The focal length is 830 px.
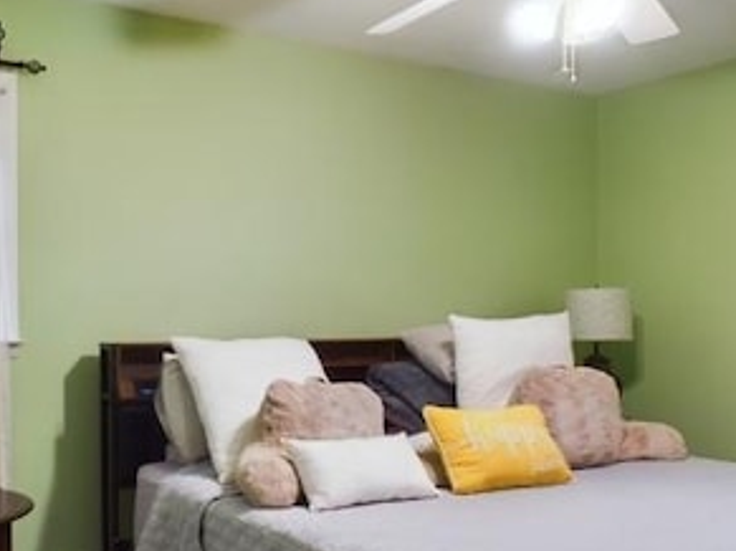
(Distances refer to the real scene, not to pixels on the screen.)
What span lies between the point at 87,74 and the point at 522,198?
2338 mm

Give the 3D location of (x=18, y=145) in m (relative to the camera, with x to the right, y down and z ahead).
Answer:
(-1.30, -0.48, 3.04)

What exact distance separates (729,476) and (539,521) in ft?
3.30

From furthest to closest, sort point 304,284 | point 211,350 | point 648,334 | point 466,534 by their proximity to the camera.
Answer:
point 648,334 → point 304,284 → point 211,350 → point 466,534

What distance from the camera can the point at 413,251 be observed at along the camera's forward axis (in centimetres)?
411

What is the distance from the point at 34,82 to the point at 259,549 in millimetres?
1982

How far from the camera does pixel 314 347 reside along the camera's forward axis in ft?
11.4

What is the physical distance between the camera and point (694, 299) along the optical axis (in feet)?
13.9

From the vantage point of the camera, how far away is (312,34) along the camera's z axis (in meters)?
3.68

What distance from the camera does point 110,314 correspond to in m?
3.22

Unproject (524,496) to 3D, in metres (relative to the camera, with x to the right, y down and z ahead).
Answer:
(0.47, 0.68, 2.55)

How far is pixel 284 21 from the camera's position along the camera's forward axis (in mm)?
3510

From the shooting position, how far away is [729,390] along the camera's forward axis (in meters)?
4.06

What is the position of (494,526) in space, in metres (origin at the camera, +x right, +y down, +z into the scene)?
(0.32, 0.65, 2.14)

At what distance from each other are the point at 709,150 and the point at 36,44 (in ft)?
10.2

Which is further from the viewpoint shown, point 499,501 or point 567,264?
point 567,264

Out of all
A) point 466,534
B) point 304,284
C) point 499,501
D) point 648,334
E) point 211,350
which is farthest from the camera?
point 648,334

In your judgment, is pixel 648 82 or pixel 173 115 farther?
pixel 648 82

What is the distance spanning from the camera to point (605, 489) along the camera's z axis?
2669 millimetres

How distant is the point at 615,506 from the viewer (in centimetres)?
240

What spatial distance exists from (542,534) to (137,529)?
1.49m

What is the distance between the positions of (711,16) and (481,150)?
1.22 metres
